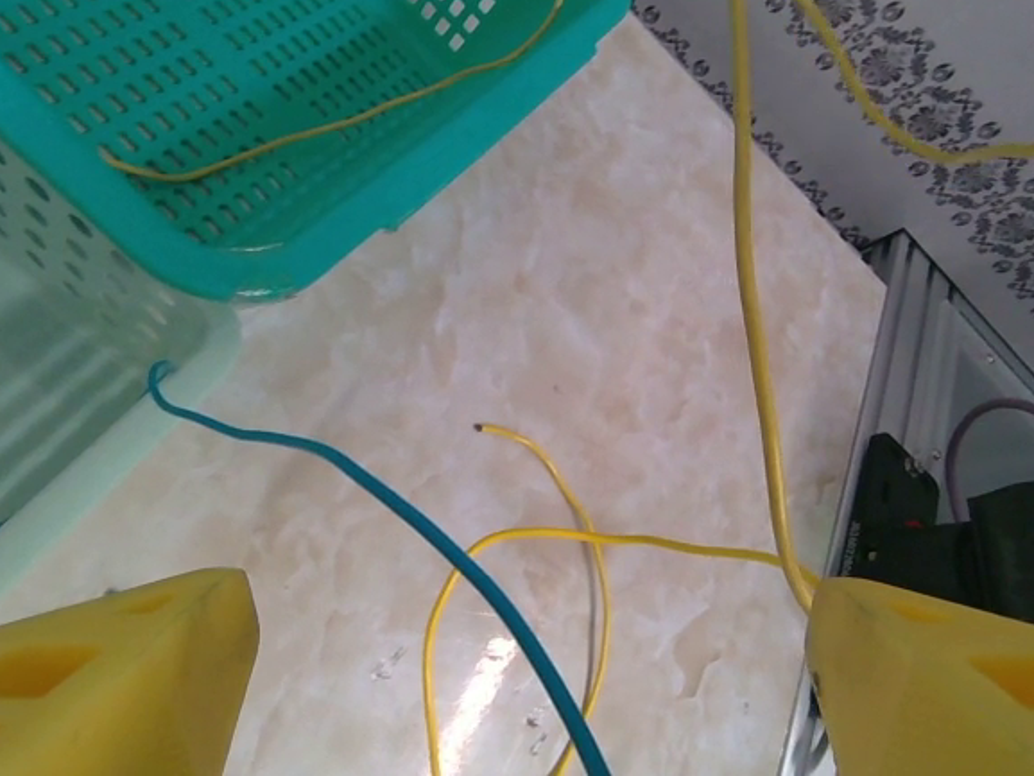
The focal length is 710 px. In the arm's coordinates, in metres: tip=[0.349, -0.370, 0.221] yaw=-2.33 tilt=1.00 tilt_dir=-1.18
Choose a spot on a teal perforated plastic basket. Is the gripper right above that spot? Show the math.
Teal perforated plastic basket: pixel (174, 42)
Spot straight below the gripper: (232, 641)
Error right in the picture ≈ -0.067 m
Error up in the picture ≈ 0.239 m
Picture right, in the arm's axes = (cos(yaw), sin(yaw)) = (cos(-2.33), sin(-2.33)) = (-0.688, -0.725)
Picture up, in the arm's axes = (-sin(yaw), cos(yaw)) = (0.725, -0.688)
Move = error right × picture right + error up × picture up = -0.067 × (-0.688, -0.725) + 0.239 × (0.725, -0.688) = (0.219, -0.116) m
Goal = tip + move = (0.349, -0.370) + (0.219, -0.116) = (0.568, -0.486) m
Distance to move = √(0.219² + (-0.116)²) = 0.248 m
Lined up (within 0.02 m)? 0.248 ≥ 0.02, so no
